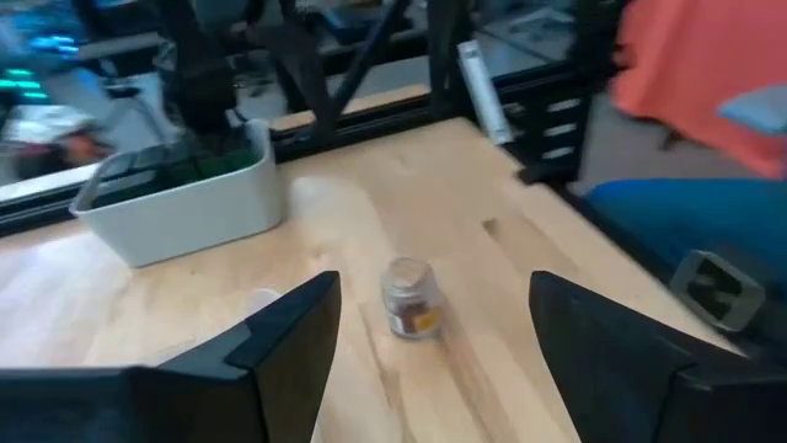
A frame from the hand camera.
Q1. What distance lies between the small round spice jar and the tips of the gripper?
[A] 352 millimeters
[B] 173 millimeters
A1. B

